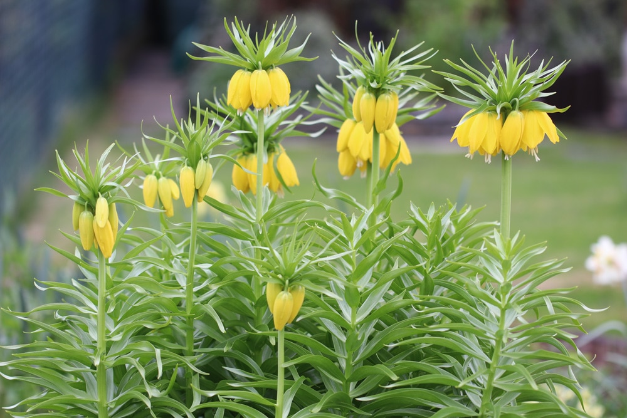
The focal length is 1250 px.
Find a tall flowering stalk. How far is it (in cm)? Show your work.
Position in the image: (258, 84)
Edges: (258, 35), (258, 221)
Apparent size = 221 - 35 = 186 px
True size ≈ 21.8 cm
Distance from the camera = focal length · true size / apparent size = 1250 · 21.8 / 186 = 146.5 cm
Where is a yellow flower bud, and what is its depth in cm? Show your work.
Position in the image: (511, 133)
Edges: (507, 155), (516, 110)
Apparent size = √((516 - 507)² + (155 - 110)²) = 46 px
True size ≈ 5.1 cm
Distance from the camera = focal length · true size / apparent size = 1250 · 5.1 / 46 = 138.6 cm
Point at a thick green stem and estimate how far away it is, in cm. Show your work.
Position in the image: (190, 301)
Edges: (189, 403), (194, 196)
Apparent size = √((194 - 189)² + (403 - 196)²) = 207 px
True size ≈ 23.6 cm
Distance from the camera = focal length · true size / apparent size = 1250 · 23.6 / 207 = 142.5 cm
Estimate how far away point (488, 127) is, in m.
1.429
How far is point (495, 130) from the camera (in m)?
1.428
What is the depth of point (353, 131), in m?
1.587
